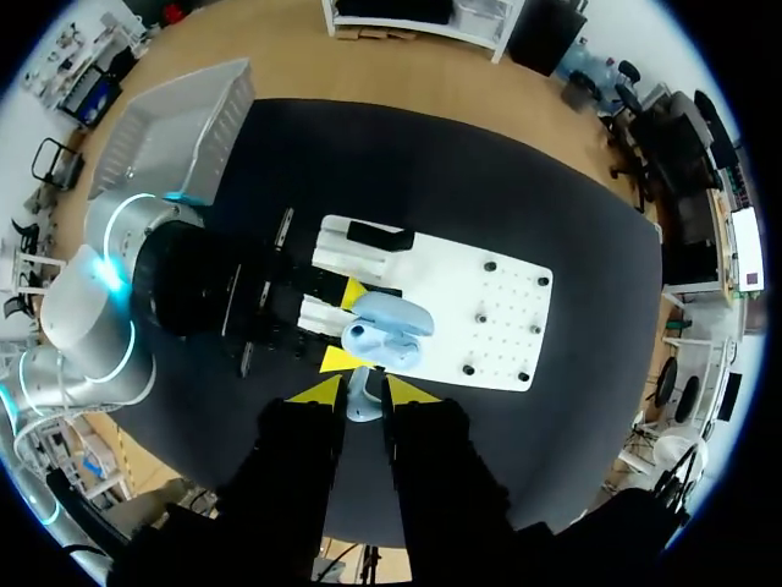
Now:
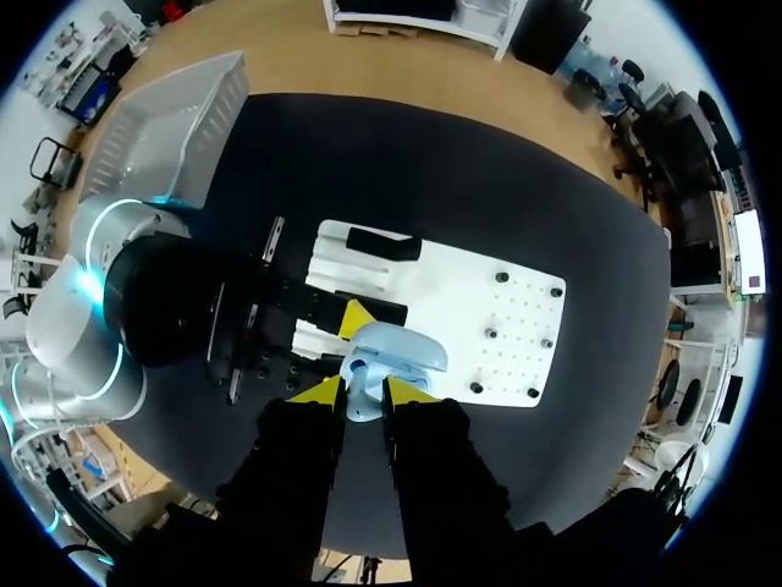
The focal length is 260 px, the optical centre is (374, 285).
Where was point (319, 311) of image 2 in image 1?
[324, 286]
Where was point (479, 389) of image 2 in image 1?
[471, 371]
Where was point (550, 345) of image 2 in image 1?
[538, 331]
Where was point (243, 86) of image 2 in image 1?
[250, 91]
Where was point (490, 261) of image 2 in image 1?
[479, 251]
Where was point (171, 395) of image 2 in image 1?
[177, 382]
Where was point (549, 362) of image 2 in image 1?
[538, 348]
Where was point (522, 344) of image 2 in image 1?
[511, 329]
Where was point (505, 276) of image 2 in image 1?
[493, 266]
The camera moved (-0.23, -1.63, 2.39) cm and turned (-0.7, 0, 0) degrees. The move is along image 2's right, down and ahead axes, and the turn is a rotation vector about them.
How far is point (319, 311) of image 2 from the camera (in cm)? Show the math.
Match in image 1: (324, 286)
Lens distortion: small
Corrected for the turn = (324, 286) rotated by (0.7, 0, 0) degrees = (324, 283)
Parallax in y = 283 - 311 = -28 px
Pixels from centre = 283 - 285 = -2 px
Depth = (focal length · move down - pixels from centre · move ahead) / parallax = (260 · (-1.63) - (-2) · 2.39) / (-28) = (-423.8 - (-4.78)) / (-28) = -419.02 / (-28) = 15.0 cm
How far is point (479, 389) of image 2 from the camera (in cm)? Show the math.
Match in image 1: (471, 371)
Lens distortion: too large to triangulate
Depth ≈ 24.3 cm
